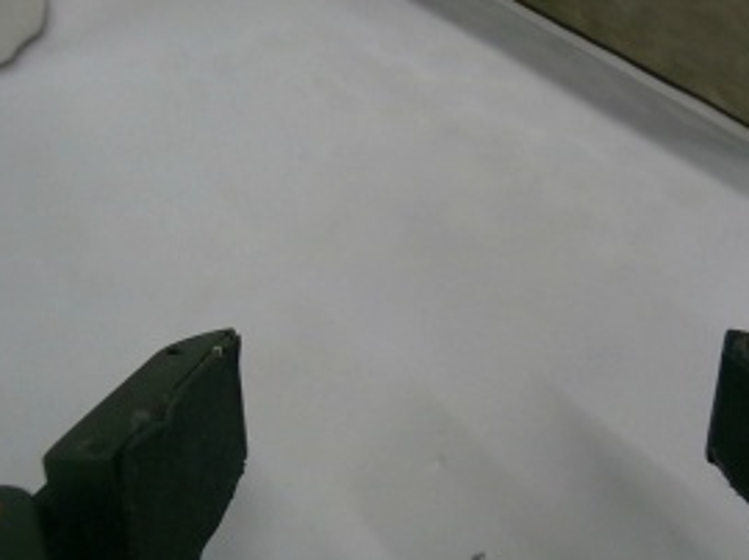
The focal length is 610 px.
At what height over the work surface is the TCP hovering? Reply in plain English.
I'd estimate 2.2 cm.
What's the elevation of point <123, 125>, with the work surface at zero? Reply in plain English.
Its height is 0.0 cm.
